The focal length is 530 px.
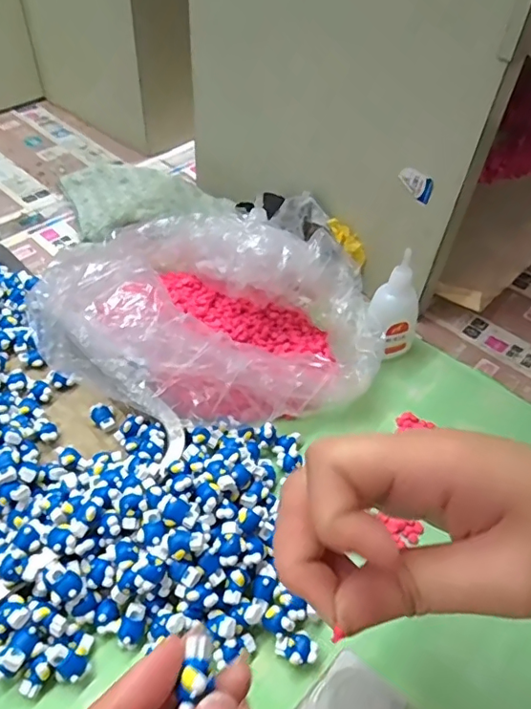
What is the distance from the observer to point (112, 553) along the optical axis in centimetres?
28.5

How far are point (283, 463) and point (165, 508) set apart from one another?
0.091 metres

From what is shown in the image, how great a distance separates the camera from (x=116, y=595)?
0.281 meters

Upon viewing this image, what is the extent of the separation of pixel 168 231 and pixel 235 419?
18.2cm

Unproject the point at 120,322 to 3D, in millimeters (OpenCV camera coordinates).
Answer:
(-90, -20, 331)

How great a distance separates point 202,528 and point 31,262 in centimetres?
33.0

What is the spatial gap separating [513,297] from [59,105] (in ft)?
2.008

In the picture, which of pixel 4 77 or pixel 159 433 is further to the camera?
pixel 4 77

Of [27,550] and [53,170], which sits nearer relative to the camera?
[27,550]

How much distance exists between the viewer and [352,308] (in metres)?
0.409

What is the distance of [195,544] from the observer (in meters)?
0.280

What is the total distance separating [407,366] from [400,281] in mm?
75

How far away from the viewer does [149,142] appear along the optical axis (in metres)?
0.633

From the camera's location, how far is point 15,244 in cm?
51.4

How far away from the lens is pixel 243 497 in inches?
12.63

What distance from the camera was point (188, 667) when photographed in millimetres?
163

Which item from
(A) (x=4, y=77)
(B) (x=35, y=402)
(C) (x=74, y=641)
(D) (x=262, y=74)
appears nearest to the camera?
(C) (x=74, y=641)

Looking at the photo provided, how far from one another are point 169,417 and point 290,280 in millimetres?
132

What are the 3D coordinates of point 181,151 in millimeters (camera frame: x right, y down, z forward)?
(-97, -236, 616)

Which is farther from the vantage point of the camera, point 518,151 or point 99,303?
point 518,151

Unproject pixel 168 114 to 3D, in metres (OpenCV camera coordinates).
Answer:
(-0.110, -0.273, 0.604)

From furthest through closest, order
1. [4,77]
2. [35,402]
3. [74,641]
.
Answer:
[4,77] → [35,402] → [74,641]

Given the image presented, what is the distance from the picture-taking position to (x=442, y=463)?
16.3 cm
